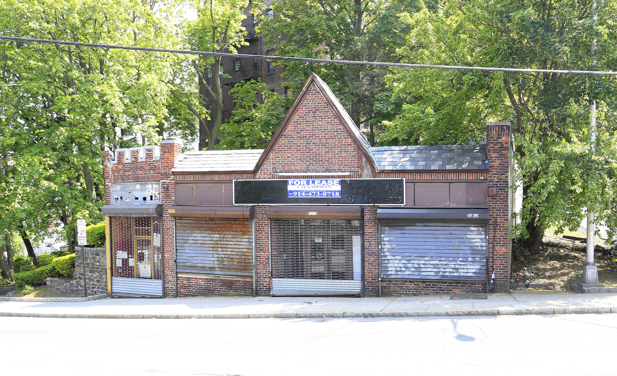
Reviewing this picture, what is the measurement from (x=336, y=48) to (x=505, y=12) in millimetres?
13061

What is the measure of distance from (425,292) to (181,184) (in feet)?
29.3

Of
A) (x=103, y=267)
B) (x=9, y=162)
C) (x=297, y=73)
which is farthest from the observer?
(x=297, y=73)

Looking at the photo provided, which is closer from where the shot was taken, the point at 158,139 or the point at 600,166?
the point at 600,166

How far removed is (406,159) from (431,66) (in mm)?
4308

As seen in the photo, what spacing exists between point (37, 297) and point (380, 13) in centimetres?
2214

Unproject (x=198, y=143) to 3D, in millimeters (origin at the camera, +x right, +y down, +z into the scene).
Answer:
(-9385, -3785, 35969)

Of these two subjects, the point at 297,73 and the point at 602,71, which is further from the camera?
the point at 297,73

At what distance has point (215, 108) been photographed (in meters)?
33.2

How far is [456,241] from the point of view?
12.5 metres

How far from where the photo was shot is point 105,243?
1712 cm

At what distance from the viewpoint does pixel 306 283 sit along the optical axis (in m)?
13.6

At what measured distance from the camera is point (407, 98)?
2031 cm

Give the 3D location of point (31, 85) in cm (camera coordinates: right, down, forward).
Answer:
(-1184, -436, 1798)

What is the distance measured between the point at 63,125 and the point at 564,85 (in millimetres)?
21112

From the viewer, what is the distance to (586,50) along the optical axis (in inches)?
481

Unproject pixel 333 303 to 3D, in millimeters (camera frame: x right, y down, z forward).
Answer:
(720, 3318, 12039)

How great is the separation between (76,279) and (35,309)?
2.53 meters

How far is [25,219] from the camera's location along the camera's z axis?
20.0m

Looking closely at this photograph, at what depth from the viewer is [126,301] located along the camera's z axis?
1509 centimetres

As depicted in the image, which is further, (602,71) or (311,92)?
(311,92)

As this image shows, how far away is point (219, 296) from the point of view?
14500 mm

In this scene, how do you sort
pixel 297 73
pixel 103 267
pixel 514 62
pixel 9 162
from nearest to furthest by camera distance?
1. pixel 514 62
2. pixel 103 267
3. pixel 9 162
4. pixel 297 73
